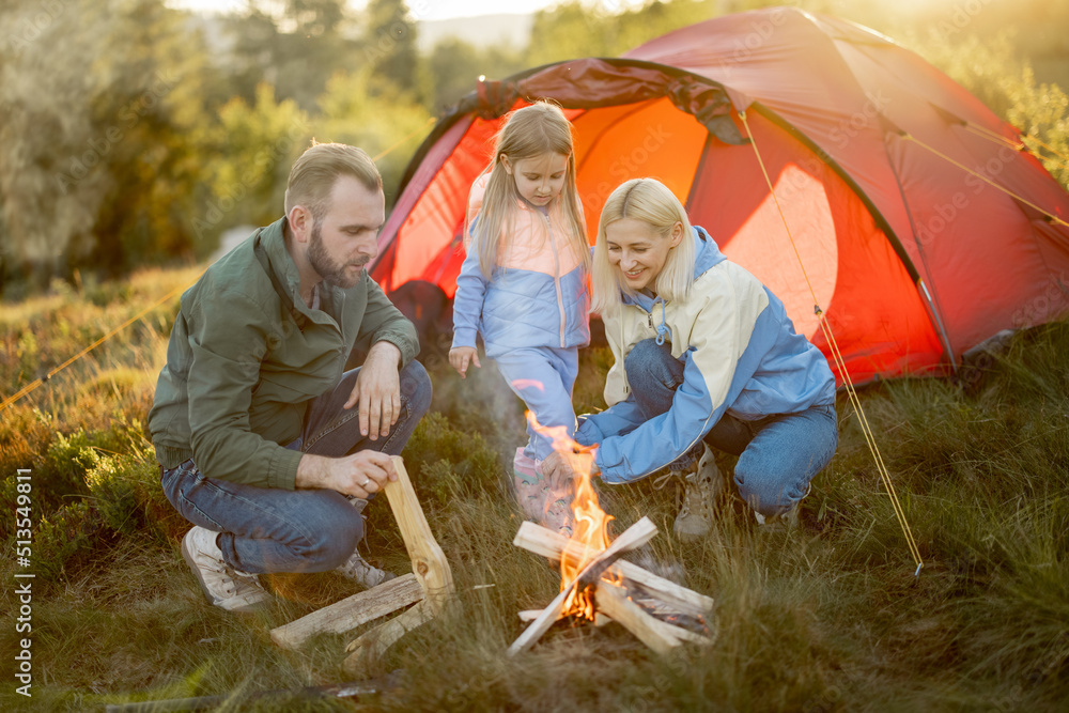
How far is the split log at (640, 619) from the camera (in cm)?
189.0
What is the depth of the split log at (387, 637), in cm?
207.4
